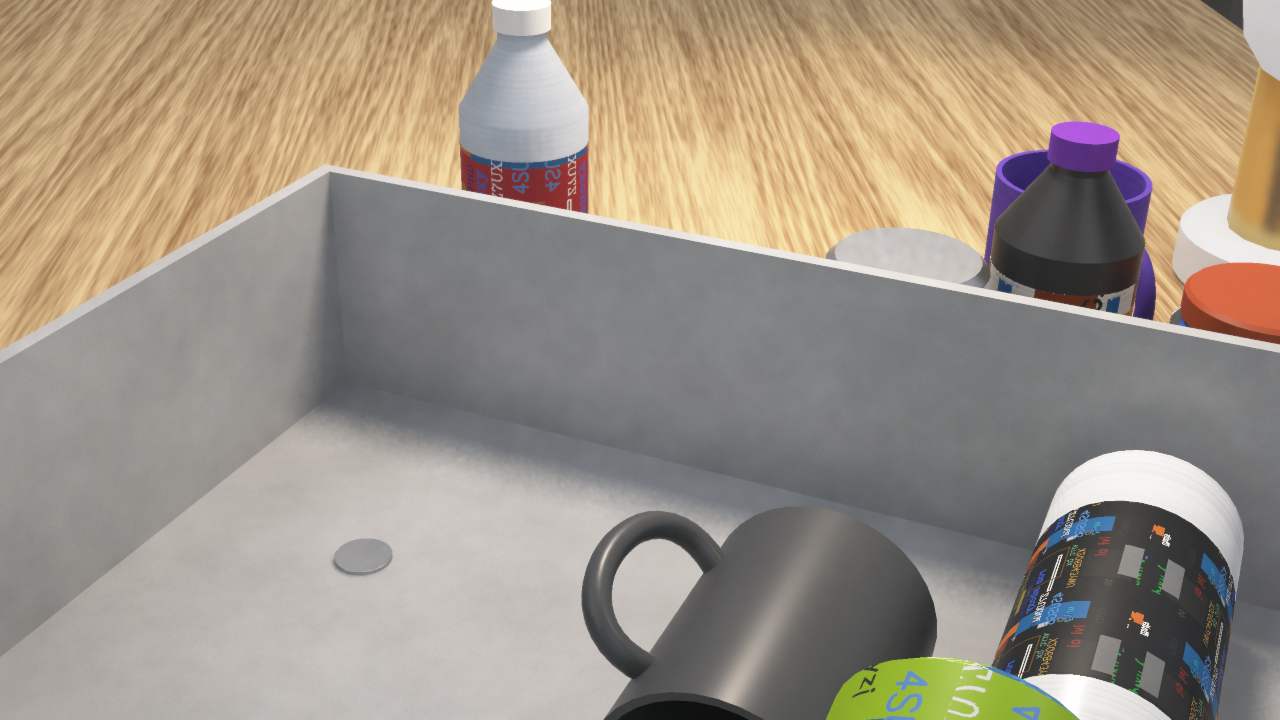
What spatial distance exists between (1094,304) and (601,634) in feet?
1.050

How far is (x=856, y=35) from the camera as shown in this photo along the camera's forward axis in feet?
4.539

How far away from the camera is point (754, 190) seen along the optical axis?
1.053 m

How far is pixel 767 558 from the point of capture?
0.525 meters

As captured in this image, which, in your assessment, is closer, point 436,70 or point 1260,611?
point 1260,611

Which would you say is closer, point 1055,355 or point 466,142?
point 1055,355

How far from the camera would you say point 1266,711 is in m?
0.588

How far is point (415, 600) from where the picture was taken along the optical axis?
2.098 ft

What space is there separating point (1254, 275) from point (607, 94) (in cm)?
62.3

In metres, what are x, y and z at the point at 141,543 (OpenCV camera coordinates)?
(-0.217, 0.080, 0.671)

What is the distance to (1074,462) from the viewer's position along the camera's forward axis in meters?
0.652

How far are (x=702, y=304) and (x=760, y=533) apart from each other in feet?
0.566

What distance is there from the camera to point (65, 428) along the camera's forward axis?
611 millimetres

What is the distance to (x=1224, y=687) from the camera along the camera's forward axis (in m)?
0.600

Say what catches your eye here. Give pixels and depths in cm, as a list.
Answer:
- mug (762, 616): 49.4 cm

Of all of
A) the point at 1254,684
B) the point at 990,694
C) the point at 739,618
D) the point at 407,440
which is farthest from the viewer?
the point at 407,440

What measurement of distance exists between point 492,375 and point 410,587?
0.145 m

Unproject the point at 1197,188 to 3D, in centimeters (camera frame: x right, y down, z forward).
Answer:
(38.8, -11.9, 107.0)
